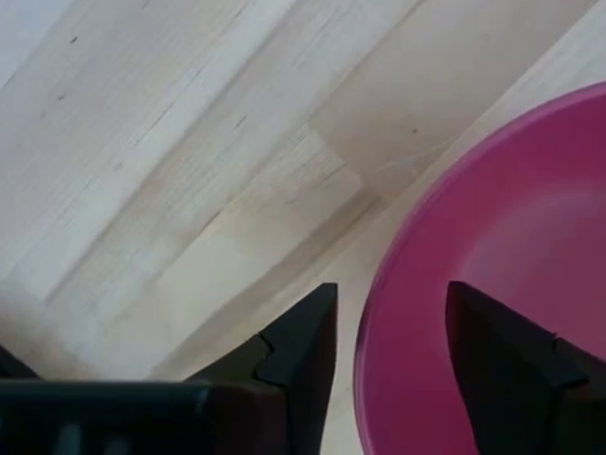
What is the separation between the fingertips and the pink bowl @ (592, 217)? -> The gap between the jaw tips and the pink bowl @ (592, 217) is about 8.7 cm.
